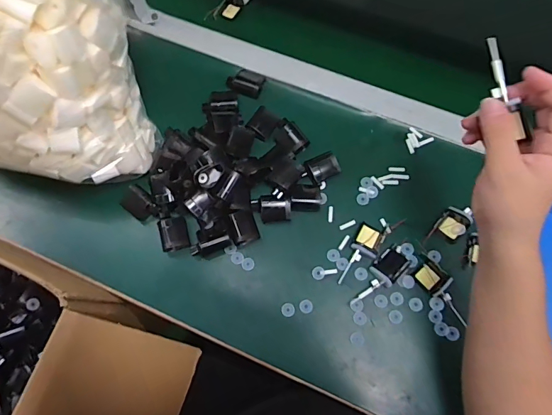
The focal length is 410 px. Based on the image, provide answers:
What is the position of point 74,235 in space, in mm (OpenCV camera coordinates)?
(-293, 41, 592)

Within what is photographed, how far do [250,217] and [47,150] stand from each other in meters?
0.268

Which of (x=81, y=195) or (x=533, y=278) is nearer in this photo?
(x=533, y=278)

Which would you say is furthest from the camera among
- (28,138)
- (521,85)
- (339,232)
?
(339,232)

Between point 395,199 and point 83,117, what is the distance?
0.424 metres

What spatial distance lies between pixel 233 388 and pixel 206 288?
138 mm

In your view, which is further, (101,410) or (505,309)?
(101,410)

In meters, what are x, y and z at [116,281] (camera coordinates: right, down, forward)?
(-0.225, 0.104, 0.572)

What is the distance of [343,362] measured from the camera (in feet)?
1.741

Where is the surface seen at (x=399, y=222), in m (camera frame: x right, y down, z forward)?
(0.172, 0.021, 0.569)

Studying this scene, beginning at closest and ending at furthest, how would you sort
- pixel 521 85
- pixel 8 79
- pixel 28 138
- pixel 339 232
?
pixel 521 85, pixel 8 79, pixel 28 138, pixel 339 232

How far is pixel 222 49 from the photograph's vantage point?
2.261ft

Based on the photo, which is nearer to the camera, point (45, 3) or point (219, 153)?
point (45, 3)

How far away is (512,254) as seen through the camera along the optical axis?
0.364 meters

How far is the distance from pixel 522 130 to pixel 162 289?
466 millimetres

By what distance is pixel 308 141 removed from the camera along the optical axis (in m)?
0.609

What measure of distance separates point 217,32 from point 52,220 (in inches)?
15.99

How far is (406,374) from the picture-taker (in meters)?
0.508

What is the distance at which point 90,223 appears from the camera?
1.960ft

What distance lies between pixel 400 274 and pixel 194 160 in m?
0.333

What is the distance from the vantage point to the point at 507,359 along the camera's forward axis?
0.386 m

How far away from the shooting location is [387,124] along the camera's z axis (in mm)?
623

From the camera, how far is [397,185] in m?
0.591
